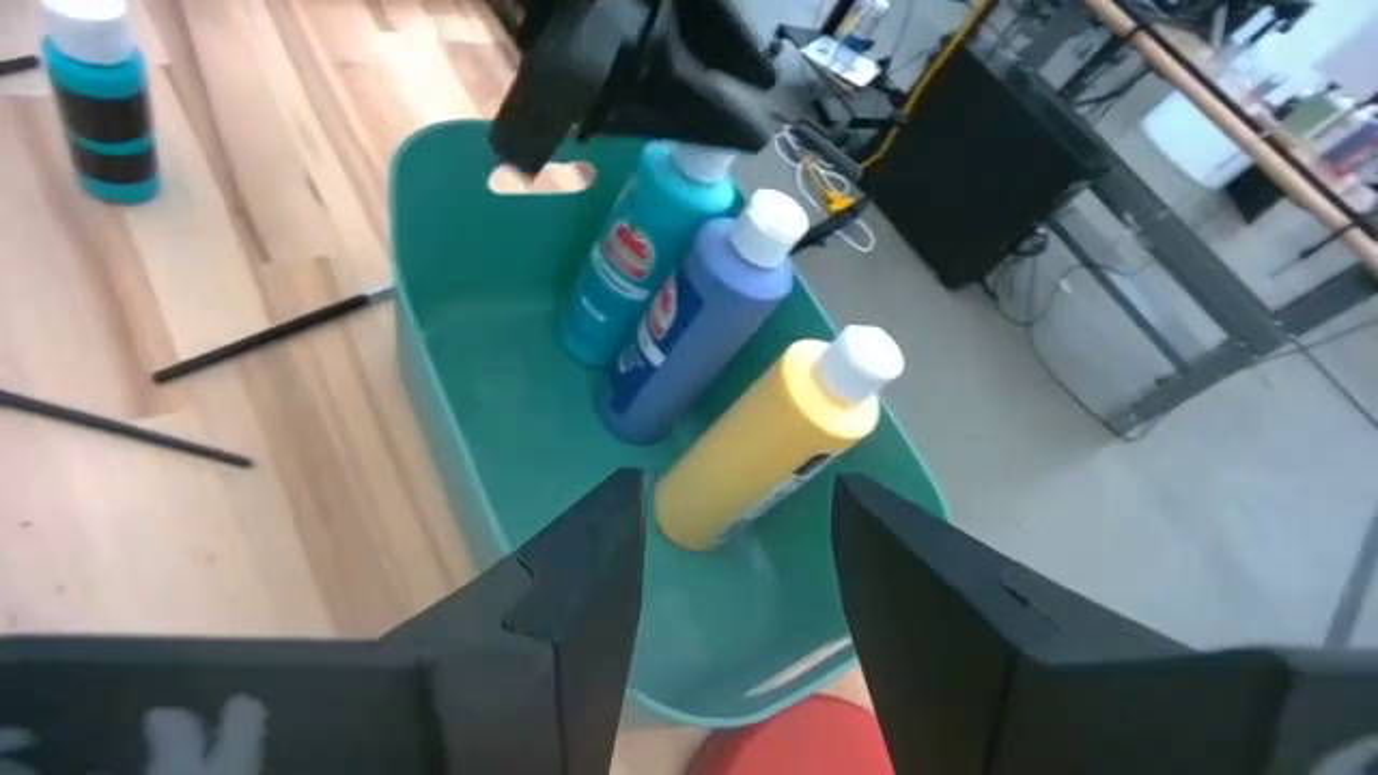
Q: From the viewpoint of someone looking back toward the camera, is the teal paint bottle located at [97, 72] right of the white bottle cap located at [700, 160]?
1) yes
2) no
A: 1
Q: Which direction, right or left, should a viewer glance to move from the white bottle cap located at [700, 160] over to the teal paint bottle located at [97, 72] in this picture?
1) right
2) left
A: 2
